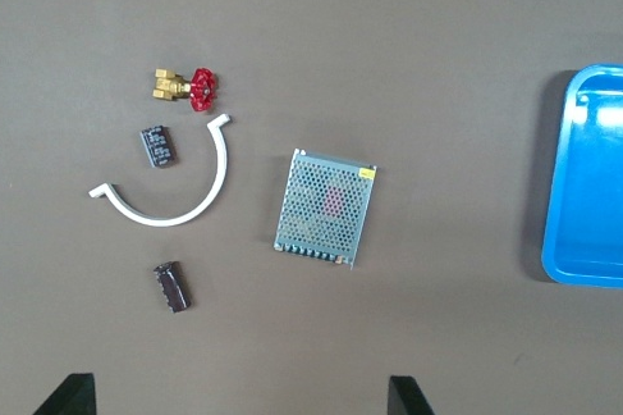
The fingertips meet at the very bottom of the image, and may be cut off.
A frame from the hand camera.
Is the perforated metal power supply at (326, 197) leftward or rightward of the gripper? right
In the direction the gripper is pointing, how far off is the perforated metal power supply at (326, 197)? 0.438m
